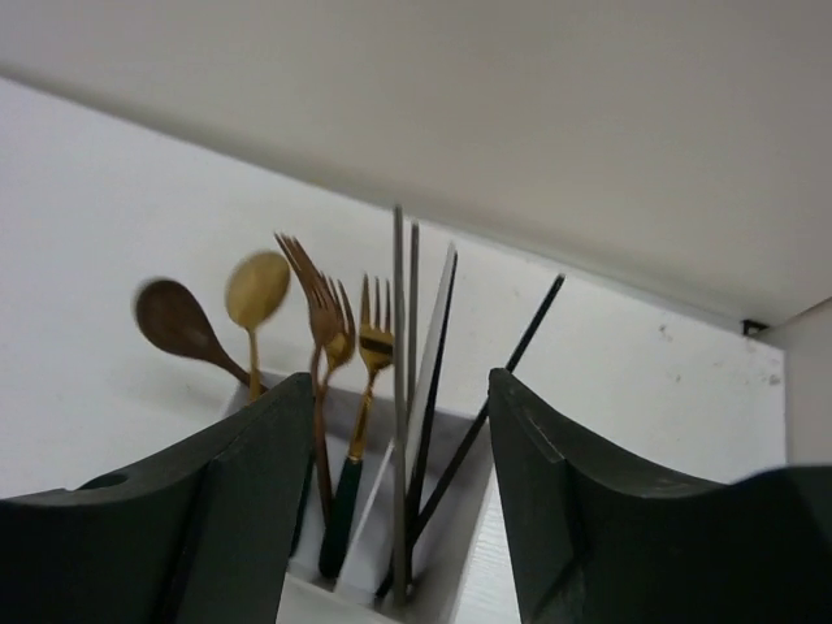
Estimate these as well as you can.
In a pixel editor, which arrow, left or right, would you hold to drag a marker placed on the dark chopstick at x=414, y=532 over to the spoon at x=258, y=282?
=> Left.
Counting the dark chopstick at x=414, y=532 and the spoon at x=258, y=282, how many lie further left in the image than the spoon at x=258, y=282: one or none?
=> None.
